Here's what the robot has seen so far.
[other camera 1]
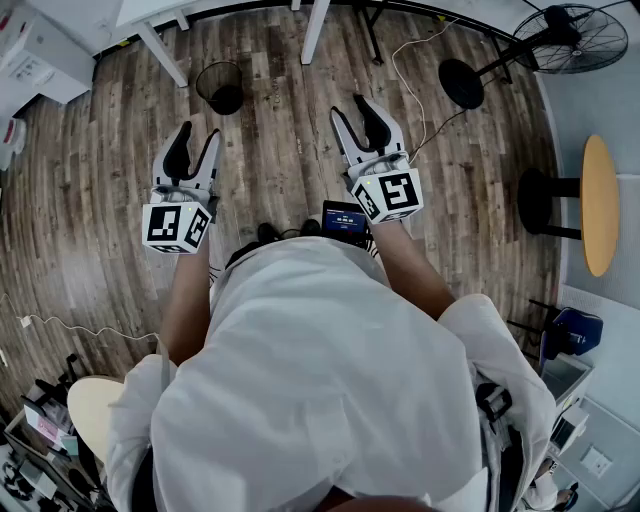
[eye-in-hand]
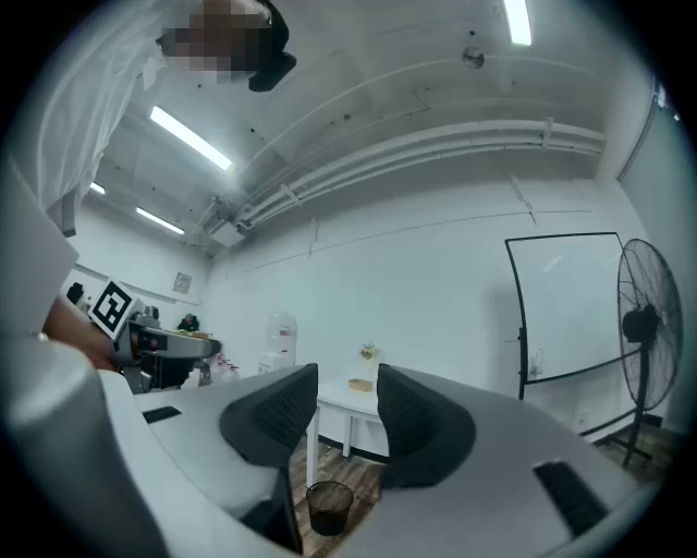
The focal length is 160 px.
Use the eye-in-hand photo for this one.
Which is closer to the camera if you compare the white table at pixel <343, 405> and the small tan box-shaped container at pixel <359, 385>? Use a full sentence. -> Of the white table at pixel <343, 405> and the small tan box-shaped container at pixel <359, 385>, the one in front from the camera's view is the white table.
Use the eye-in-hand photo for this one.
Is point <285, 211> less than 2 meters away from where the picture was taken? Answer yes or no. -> no
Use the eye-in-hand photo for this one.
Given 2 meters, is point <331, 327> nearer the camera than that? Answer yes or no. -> yes
